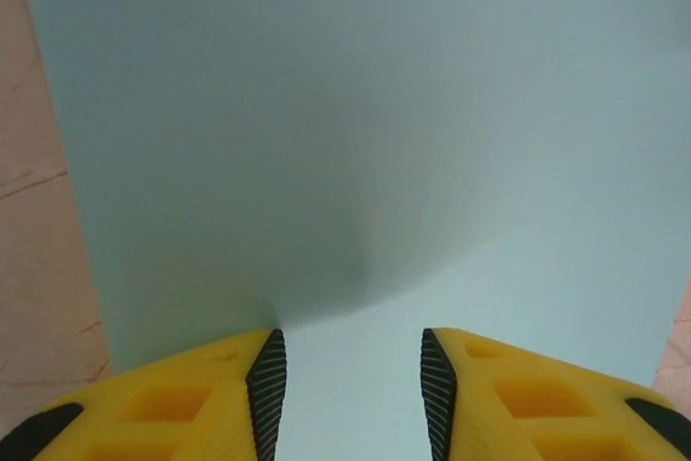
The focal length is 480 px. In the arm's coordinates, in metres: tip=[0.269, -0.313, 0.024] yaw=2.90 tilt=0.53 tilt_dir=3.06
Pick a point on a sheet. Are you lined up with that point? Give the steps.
Sheet: at (378, 111)
Going straight down, the gripper lands at: (332, 328)
Gap right in the image ≈ 0.008 m
Gap up in the image ≈ 0.046 m
Image right, in the arm's axes = (cos(yaw), sin(yaw)) = (cos(2.90), sin(2.90)) = (-0.971, 0.239)
Image up, in the arm's axes = (-sin(yaw), cos(yaw)) = (-0.239, -0.971)
Move = gap right × image right + gap up × image up = 0.008 × (-0.971, 0.239) + 0.046 × (-0.239, -0.971) = (-0.019, -0.043) m
Goal = tip + move = (0.269, -0.313) + (-0.019, -0.043) = (0.250, -0.356) m
Distance to move = √((-0.019)² + (-0.043)²) = 0.047 m
Lined up (within 0.02 m)? 0.047 ≥ 0.02, so no
